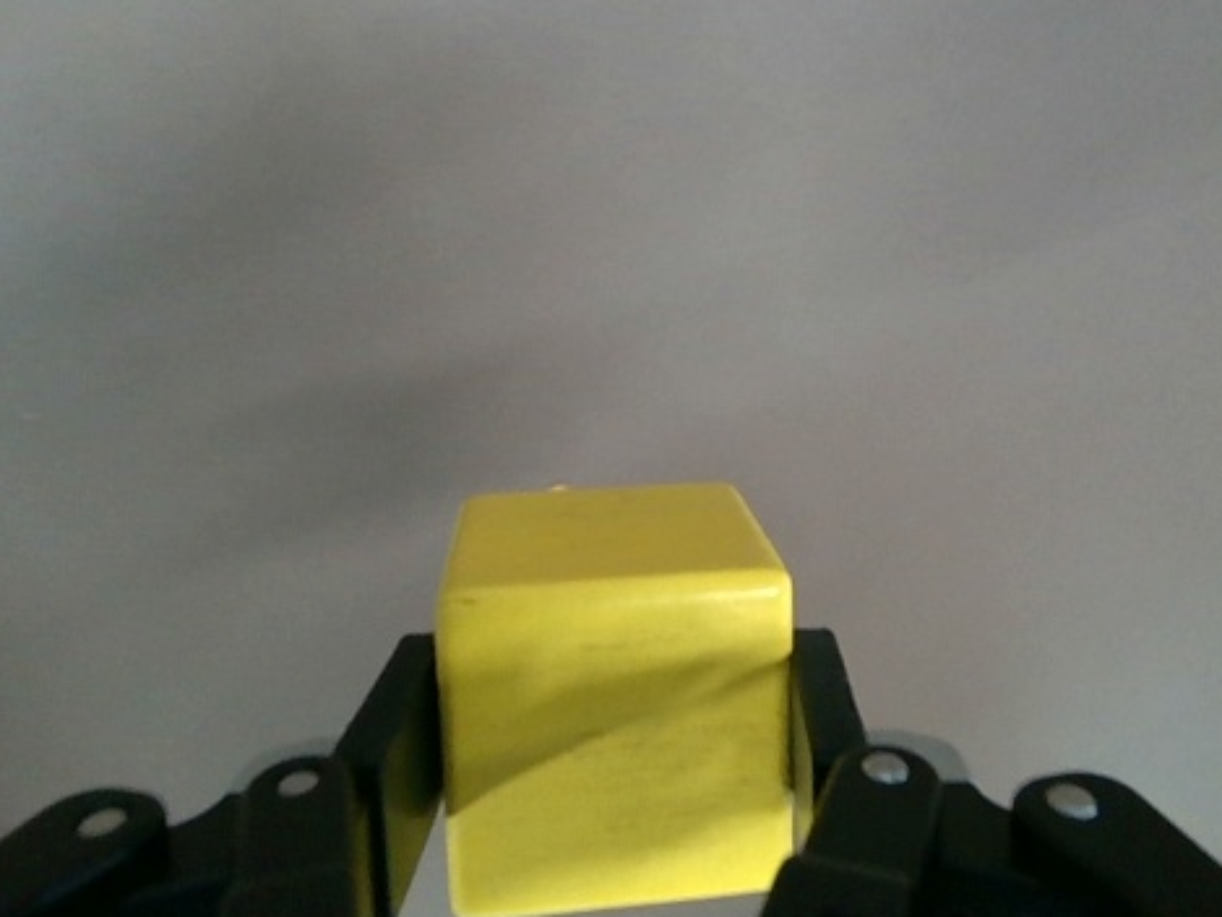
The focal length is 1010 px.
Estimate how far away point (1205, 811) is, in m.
0.47
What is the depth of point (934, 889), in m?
0.10
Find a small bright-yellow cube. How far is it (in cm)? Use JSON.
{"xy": [616, 696], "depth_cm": 13.7}
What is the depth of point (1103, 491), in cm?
39.9
